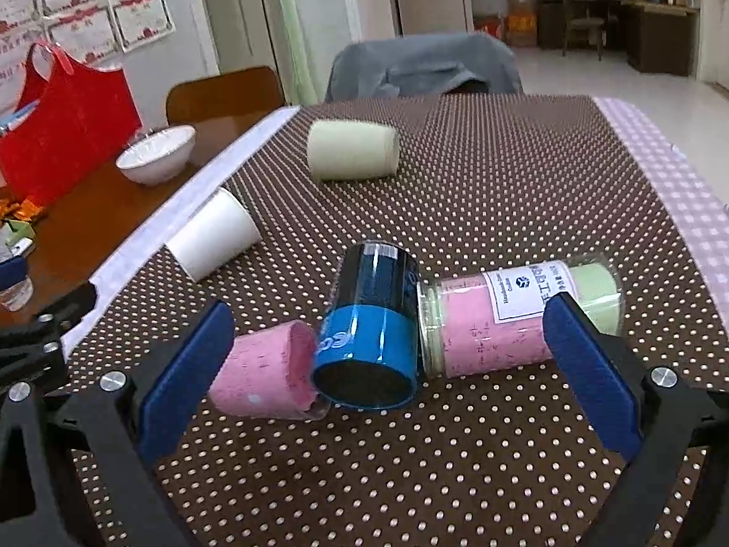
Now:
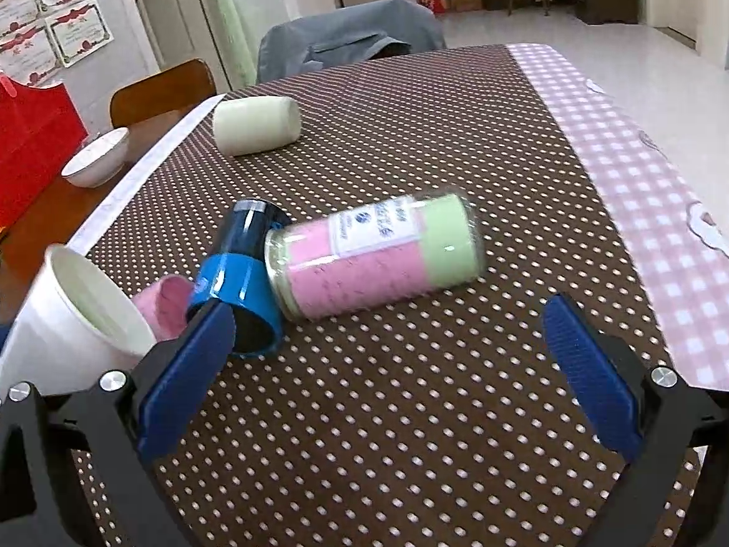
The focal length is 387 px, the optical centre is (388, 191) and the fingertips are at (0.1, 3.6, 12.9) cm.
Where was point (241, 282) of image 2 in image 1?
[378, 336]
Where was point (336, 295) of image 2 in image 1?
[488, 357]
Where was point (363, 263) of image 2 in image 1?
[521, 329]
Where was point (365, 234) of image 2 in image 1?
[527, 300]
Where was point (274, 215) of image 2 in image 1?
[406, 262]
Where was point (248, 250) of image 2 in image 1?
[388, 301]
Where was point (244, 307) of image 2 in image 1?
[383, 364]
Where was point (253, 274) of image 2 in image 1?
[391, 327]
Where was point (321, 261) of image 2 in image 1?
[482, 324]
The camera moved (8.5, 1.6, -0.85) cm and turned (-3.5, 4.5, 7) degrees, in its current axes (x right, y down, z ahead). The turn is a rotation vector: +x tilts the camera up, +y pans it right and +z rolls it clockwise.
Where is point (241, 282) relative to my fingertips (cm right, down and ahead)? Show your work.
Same point in image 1: (378, 336)
Lens distortion: too large to triangulate
Estimated depth ≈ 22.6 cm
Right of the camera ≈ -9.2 cm
Down from the camera ≈ 5.8 cm
Offset = (right, down, depth) - fingertips = (-9.2, 5.8, 22.6) - (0.1, 3.6, 12.9) = (-9.3, 2.2, 9.7) cm
Is that point where the fingertips would close? no
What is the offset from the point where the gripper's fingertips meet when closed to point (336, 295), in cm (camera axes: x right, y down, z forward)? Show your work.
Same point in image 1: (488, 357)
Lens distortion: too large to triangulate
Estimated depth ≈ 22.8 cm
Right of the camera ≈ -3.1 cm
Down from the camera ≈ 6.3 cm
Offset = (right, down, depth) - fingertips = (-3.1, 6.3, 22.8) - (0.1, 3.6, 12.9) = (-3.2, 2.7, 9.9) cm
Is that point where the fingertips would close? no
